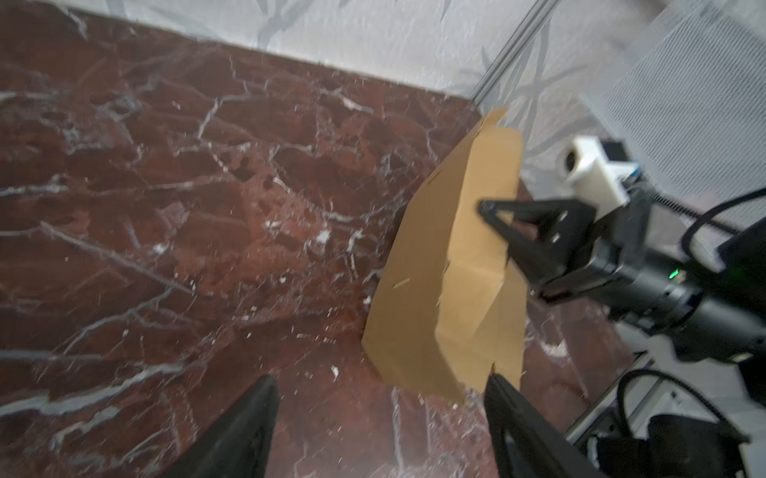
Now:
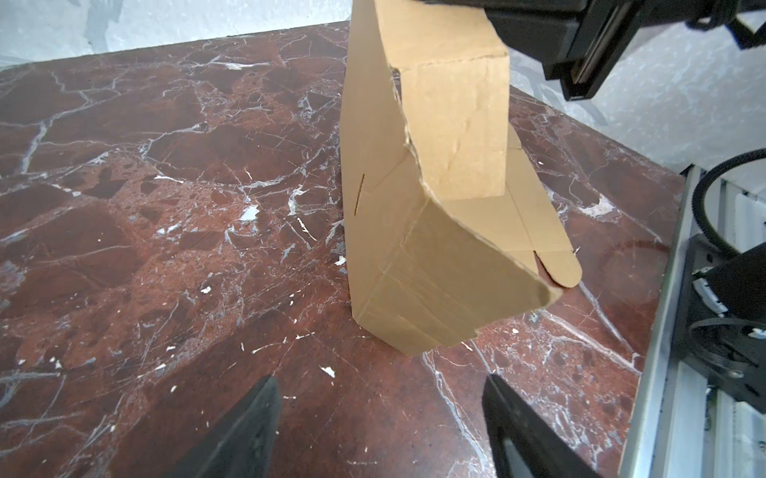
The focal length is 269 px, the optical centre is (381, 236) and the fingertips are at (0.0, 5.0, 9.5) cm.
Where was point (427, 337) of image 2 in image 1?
[401, 379]
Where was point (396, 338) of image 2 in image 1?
[383, 369]
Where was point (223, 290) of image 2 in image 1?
[292, 285]
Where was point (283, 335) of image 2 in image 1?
[317, 333]
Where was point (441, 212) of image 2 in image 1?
[436, 345]
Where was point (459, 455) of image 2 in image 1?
[389, 461]
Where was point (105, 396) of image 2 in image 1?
[213, 320]
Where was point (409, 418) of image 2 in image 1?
[369, 425]
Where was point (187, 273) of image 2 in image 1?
[275, 263]
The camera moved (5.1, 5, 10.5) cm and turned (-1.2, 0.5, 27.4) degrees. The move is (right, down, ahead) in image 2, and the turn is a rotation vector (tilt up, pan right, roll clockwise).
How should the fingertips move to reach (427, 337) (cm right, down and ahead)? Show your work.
Same point in image 1: (401, 379)
Lens distortion: small, but non-square pixels can throw off triangulation
Depth ≈ 16.1 cm
Right of the camera ≈ 2.8 cm
Down from the camera ≈ 5.7 cm
Offset = (right, down, depth) − fingertips = (2.8, 5.7, 16.1) − (0.0, 5.0, 9.5) = (2.8, 0.7, 6.6) cm
If I closed now, would that point be between the fingertips? no
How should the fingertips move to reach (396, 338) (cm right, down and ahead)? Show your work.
Same point in image 1: (383, 369)
Lens distortion: small, but non-square pixels can throw off triangulation
Depth ≈ 18.7 cm
Right of the camera ≈ 1.1 cm
Down from the camera ≈ 6.6 cm
Offset = (right, down, depth) − fingertips = (1.1, 6.6, 18.7) − (0.0, 5.0, 9.5) = (1.1, 1.6, 9.2) cm
If I closed now, would that point be between the fingertips? no
